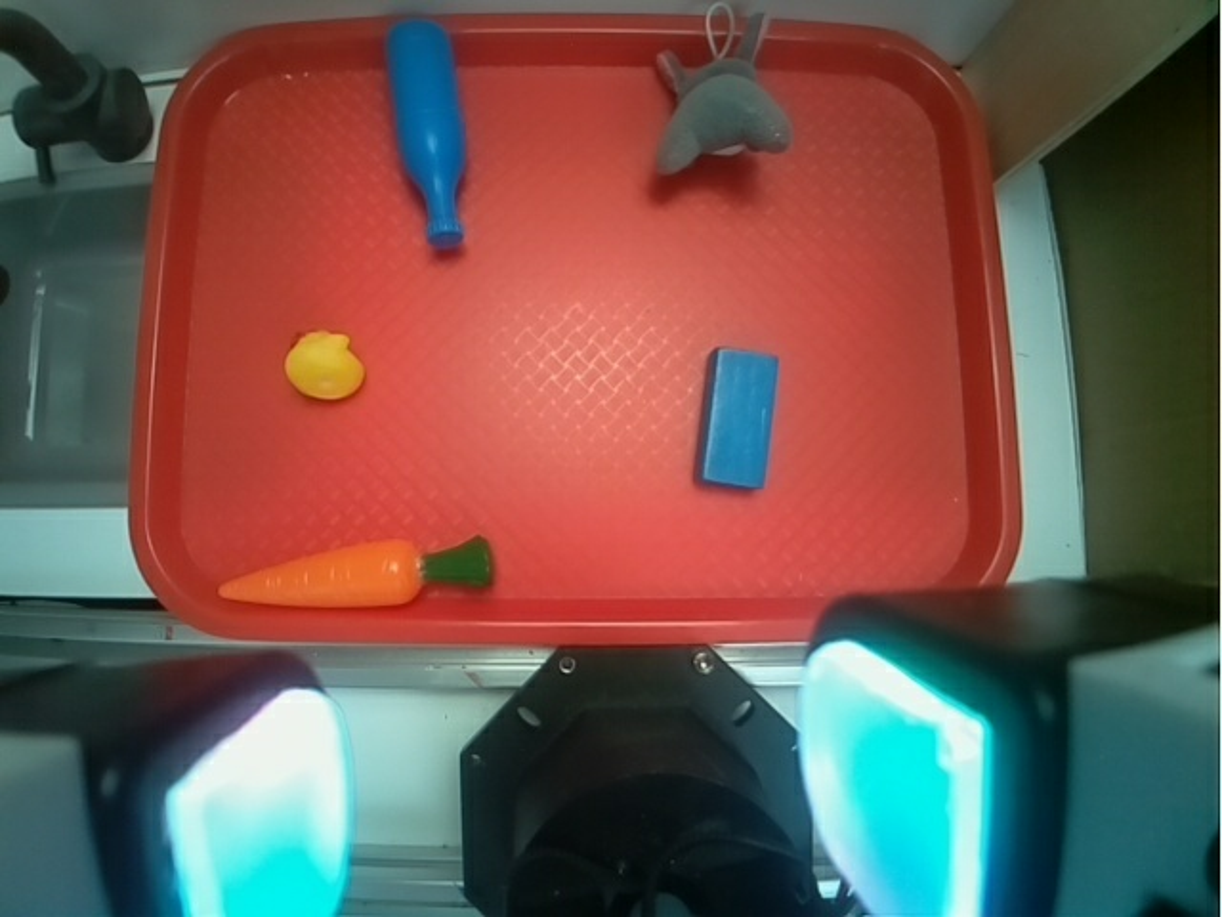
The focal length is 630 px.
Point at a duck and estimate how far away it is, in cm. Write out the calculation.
Pixel: (325, 365)
Edge pixels: (285, 365), (363, 365)
Size in the image = 363 - 285 = 78 px
True size ≈ 3.4 cm
Distance from the camera = focal length * true size / size in the image = 630 * 3.4 / 78 = 27.5 cm
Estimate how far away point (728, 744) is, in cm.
25.4
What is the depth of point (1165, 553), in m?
0.259
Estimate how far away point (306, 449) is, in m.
0.294
